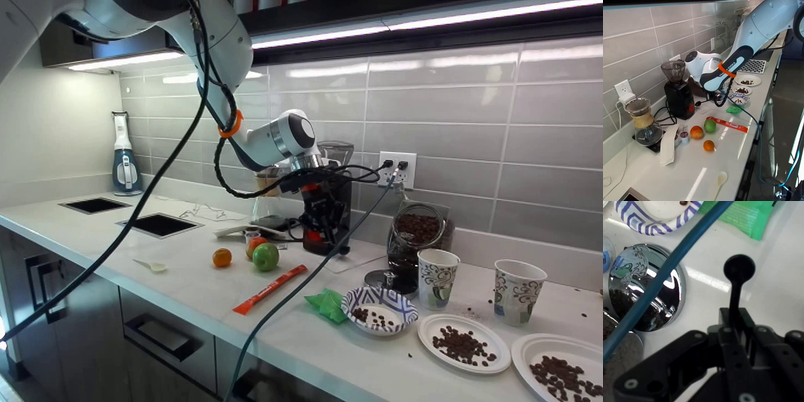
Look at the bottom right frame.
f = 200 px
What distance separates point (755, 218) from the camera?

228 millimetres.

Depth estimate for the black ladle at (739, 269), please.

143 millimetres.

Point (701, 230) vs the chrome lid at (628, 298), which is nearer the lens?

Point (701, 230).

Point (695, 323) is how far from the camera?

286 millimetres.

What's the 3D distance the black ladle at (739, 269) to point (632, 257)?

200 millimetres.

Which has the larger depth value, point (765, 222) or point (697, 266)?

Point (697, 266).

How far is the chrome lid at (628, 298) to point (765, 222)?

205 millimetres.

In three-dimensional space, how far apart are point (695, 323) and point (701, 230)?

164 millimetres.

